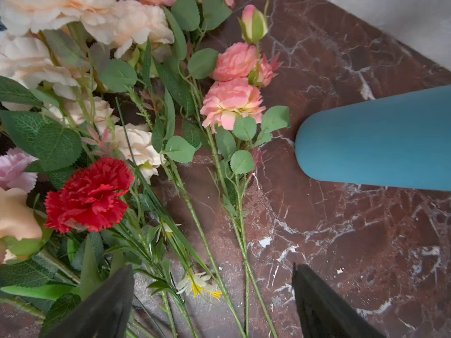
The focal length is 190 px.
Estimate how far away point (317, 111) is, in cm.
30.6
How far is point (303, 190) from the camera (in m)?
0.306
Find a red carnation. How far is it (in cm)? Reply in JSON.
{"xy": [90, 196], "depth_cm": 14.4}
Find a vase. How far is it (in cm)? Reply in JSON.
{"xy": [397, 137], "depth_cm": 16.6}
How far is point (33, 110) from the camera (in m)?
0.168
